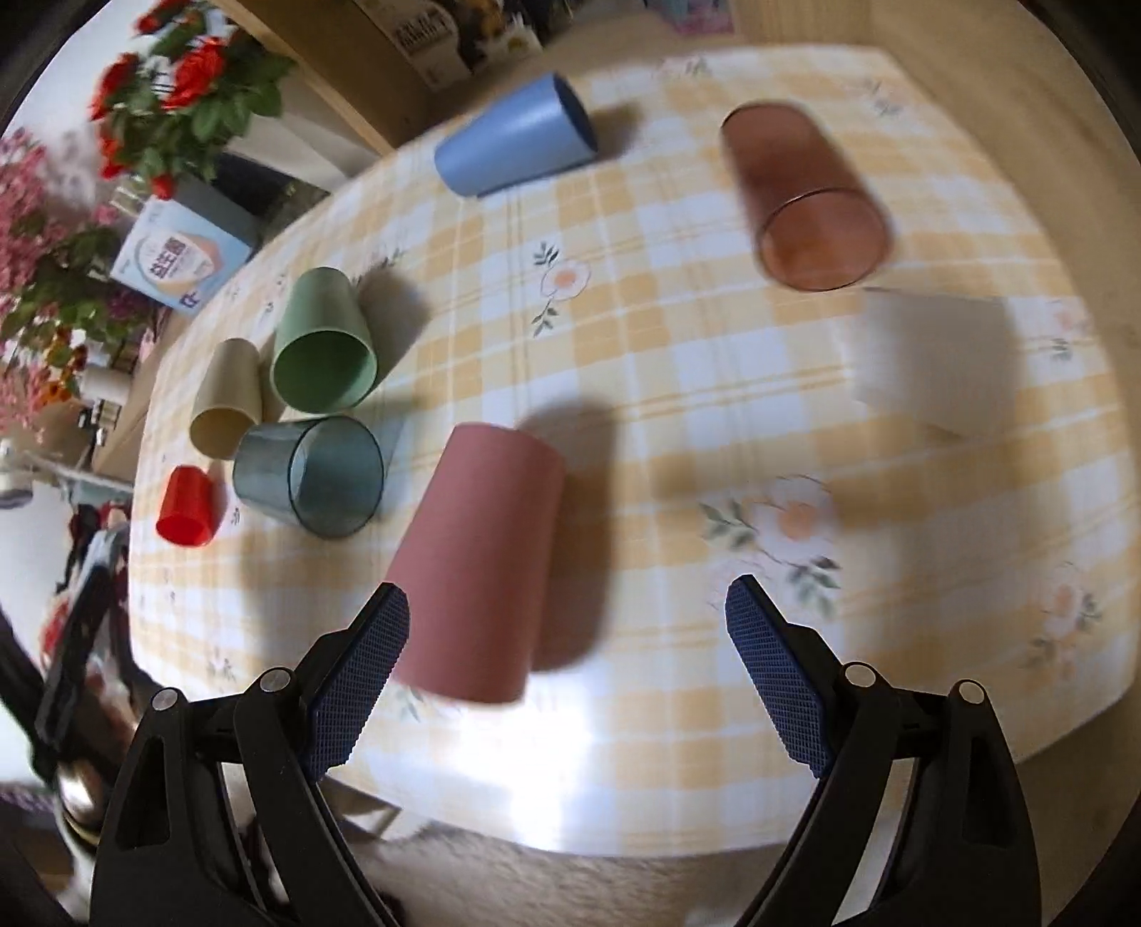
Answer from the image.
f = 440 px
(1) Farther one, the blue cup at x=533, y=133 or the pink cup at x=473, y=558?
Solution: blue cup
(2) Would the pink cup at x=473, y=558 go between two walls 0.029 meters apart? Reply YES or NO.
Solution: NO
